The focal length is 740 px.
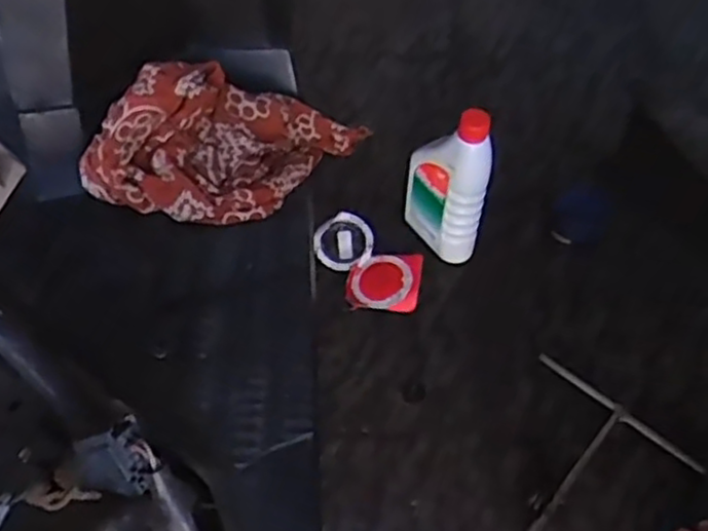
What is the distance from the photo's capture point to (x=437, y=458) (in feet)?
2.302

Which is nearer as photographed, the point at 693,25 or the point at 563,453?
the point at 563,453

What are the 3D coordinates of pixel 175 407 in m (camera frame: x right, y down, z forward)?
(-0.089, 0.071, 0.374)

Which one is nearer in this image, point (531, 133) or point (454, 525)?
point (454, 525)

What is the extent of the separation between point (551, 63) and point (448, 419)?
54.7cm

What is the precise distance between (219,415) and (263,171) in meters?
0.211

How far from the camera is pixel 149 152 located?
0.500m

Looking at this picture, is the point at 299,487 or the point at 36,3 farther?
the point at 36,3

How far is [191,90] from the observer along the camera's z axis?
0.502 metres

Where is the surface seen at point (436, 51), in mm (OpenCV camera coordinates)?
(116, -301, 1032)

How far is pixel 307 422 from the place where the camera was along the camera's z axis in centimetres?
36.7

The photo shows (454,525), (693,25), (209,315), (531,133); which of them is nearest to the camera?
(209,315)

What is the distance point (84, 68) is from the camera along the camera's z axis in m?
0.605

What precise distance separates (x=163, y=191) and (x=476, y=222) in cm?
39.3

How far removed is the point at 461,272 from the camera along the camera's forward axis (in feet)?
2.690

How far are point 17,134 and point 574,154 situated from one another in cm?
66.7

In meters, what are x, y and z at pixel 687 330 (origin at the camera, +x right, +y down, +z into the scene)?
(0.358, 0.069, 0.777)

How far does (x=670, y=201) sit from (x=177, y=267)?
549 mm

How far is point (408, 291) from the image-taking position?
788 mm

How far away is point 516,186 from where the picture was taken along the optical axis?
2.989ft

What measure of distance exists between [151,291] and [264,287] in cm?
6.7

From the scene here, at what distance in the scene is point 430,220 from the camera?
804 mm

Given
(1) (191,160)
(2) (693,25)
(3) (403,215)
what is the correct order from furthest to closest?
(2) (693,25), (3) (403,215), (1) (191,160)
